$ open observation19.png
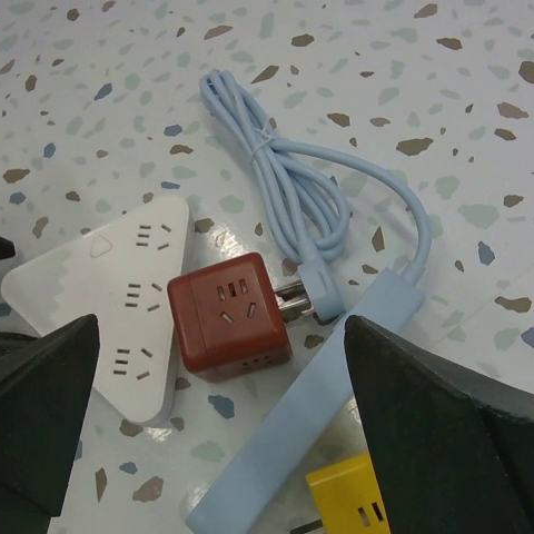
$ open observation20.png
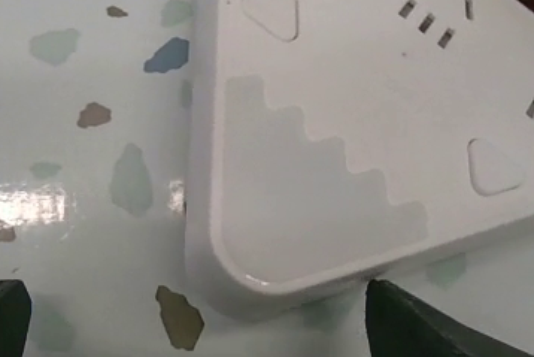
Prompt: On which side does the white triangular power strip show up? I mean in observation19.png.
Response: left

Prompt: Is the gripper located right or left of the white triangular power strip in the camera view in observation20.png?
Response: left

